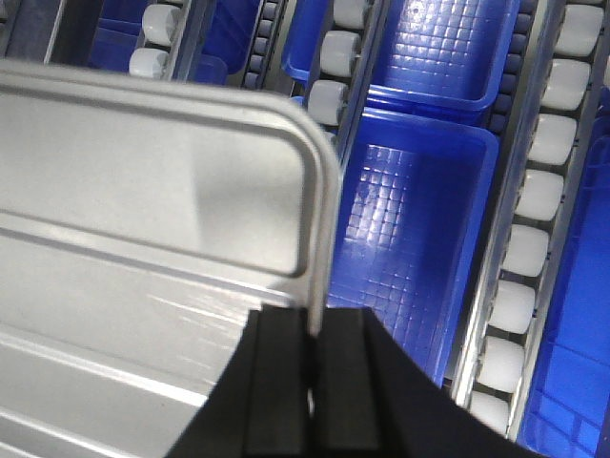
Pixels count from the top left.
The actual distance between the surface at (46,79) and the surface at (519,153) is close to 10.6 inches.
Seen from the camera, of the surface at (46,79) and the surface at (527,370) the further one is the surface at (527,370).
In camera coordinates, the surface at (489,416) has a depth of 11.7 inches.
